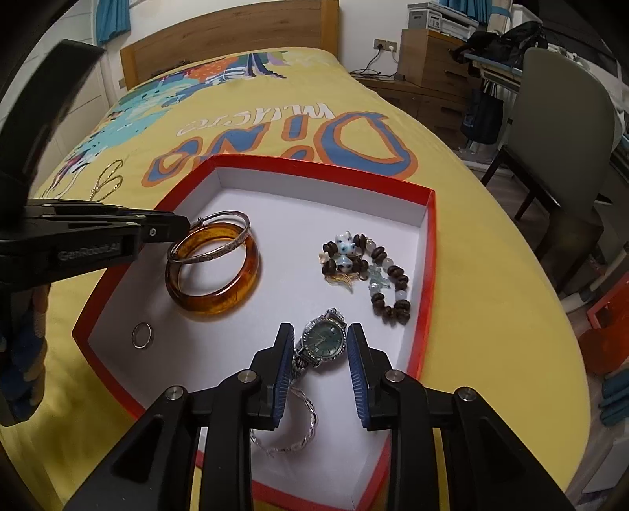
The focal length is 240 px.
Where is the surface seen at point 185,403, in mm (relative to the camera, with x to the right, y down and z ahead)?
(-44, 44, 61)

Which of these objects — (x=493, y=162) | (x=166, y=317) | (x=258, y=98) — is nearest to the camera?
(x=166, y=317)

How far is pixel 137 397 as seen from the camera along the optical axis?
109mm

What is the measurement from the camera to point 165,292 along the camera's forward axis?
0.515ft

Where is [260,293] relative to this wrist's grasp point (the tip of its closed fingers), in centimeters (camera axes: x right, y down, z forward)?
(-4.0, -2.0, 2.6)

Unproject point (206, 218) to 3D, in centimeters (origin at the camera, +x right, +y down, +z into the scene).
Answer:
(-10.0, -4.4, 19.5)

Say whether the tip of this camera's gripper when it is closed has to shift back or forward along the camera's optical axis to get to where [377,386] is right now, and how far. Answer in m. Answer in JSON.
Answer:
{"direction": "back", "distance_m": 0.054}

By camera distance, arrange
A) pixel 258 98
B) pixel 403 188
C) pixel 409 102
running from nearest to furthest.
pixel 403 188
pixel 258 98
pixel 409 102

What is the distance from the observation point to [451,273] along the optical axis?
0.161m

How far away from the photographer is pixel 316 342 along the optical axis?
0.127 m

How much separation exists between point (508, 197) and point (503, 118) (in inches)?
21.12

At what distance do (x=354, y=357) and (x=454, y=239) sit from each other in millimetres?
145

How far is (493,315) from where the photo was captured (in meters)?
0.140

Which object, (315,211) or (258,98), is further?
(258,98)

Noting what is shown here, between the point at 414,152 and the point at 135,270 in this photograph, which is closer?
the point at 135,270

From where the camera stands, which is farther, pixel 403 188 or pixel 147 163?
pixel 147 163

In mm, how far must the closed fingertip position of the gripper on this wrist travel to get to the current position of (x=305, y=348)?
12

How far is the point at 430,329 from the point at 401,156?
0.218m

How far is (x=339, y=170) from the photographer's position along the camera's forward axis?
7.02 inches

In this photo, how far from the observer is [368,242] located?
0.168 meters

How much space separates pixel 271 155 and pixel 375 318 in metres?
0.203

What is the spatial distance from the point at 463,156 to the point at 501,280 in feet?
5.396

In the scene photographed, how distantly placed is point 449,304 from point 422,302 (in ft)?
0.135

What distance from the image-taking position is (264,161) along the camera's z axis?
0.636 feet

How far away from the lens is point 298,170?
190mm

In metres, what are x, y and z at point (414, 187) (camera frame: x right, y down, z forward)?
(0.070, -0.060, 0.164)

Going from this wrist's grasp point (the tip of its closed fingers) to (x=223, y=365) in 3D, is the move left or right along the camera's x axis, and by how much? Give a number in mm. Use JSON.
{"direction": "left", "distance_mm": 59}
